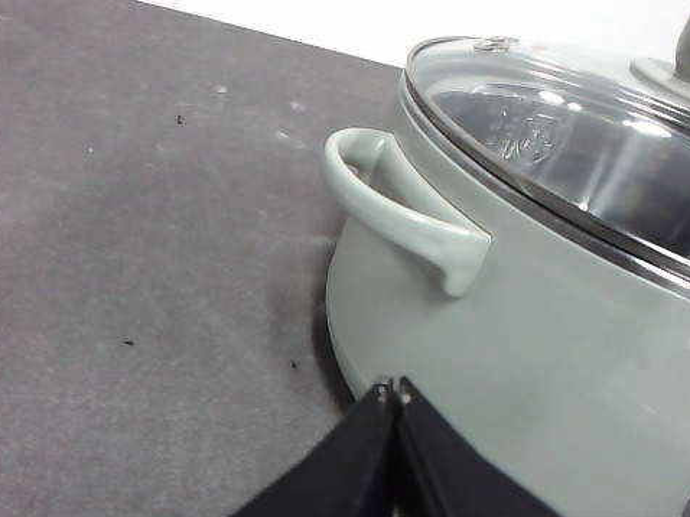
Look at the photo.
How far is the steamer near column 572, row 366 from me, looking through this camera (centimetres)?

20.5 cm.

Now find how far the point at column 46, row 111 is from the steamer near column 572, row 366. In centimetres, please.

39.3 cm.

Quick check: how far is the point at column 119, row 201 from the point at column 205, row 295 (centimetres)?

9.3 cm.

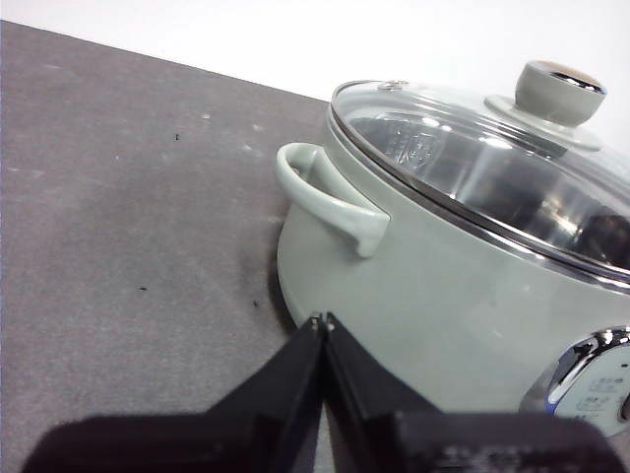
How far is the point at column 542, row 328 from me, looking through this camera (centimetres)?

20.1 cm.

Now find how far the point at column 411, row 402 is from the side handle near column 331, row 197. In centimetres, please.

14.9 cm.

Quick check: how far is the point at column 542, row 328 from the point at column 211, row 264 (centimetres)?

22.8 cm.

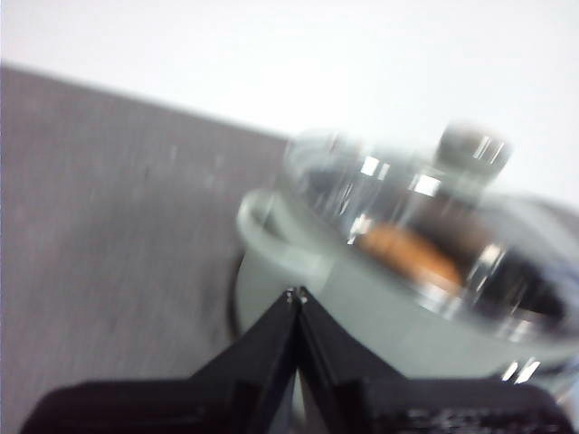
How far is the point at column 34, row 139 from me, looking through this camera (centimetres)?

49.3 cm.

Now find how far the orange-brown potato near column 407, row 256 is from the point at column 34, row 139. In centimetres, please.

44.9 cm.

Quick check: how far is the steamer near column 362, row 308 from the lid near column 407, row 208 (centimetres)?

16.3 cm.

